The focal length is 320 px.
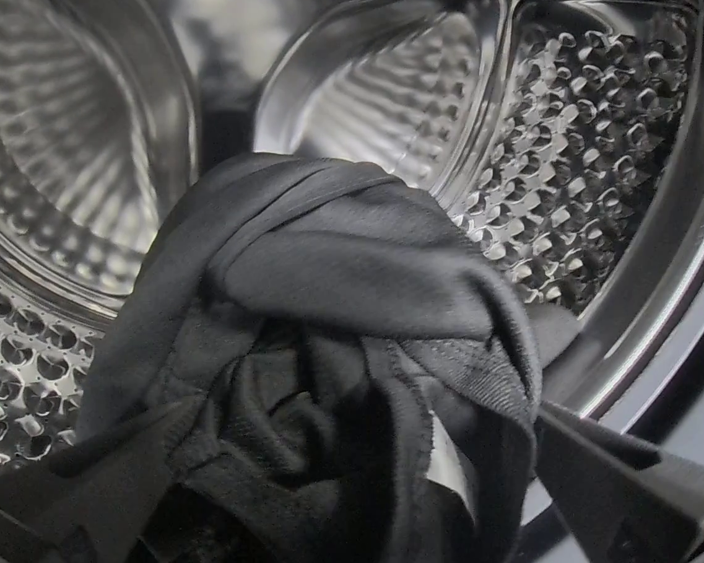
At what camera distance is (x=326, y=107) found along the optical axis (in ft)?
0.655

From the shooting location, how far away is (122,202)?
0.185 meters

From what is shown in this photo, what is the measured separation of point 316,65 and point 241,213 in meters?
0.144

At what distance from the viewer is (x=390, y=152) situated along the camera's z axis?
25.6cm

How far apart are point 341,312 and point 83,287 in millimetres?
241

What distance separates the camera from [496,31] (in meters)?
0.222

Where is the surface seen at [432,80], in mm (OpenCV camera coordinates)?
(71, -170, 238)

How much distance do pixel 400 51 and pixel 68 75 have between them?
0.761 feet

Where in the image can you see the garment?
(332, 355)

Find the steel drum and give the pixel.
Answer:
[62,70]

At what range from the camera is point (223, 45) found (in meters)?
0.144

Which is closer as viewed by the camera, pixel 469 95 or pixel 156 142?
pixel 156 142

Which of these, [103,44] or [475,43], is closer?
[103,44]

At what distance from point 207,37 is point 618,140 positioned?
0.965 feet

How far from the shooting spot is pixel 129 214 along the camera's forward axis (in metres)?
0.192

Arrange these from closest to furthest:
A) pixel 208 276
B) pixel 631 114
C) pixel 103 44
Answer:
pixel 208 276 < pixel 103 44 < pixel 631 114

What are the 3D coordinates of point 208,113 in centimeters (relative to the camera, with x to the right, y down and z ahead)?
(-8.6, -9.8, 16.3)

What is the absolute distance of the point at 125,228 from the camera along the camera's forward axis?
19.8cm

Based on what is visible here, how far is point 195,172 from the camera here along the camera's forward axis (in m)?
0.181
